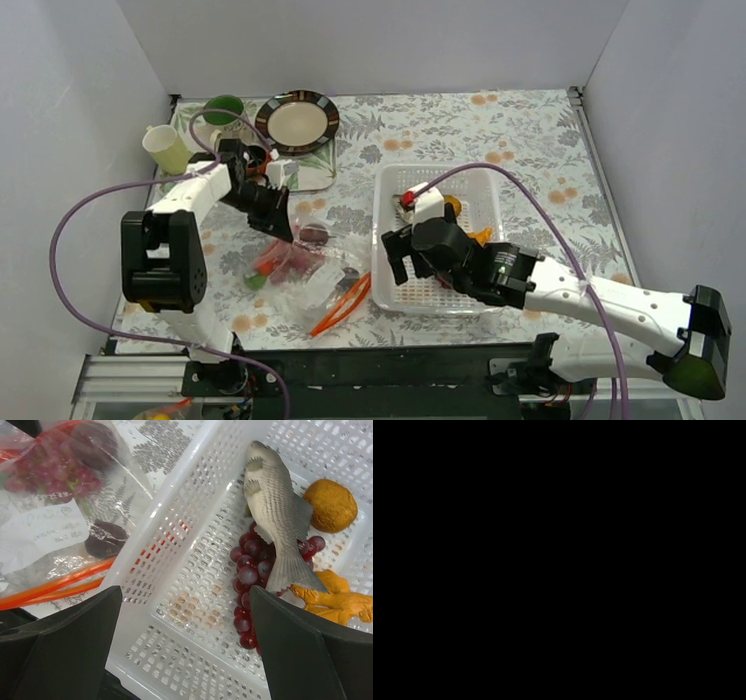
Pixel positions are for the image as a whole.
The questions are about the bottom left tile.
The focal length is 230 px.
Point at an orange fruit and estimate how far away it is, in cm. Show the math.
Position in the image: (332, 505)
Opposite edges: (323, 479), (339, 531)
Apparent span = √((339 - 323)² + (531 - 479)²) = 54 px
Physical span ≈ 6.7 cm
Distance = focal length · physical span / apparent span = 230 · 6.7 / 54 = 28.5 cm
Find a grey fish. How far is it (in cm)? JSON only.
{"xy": [276, 513], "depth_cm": 24.4}
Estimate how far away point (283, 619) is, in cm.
9.7
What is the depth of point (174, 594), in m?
0.31
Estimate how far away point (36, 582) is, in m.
0.32
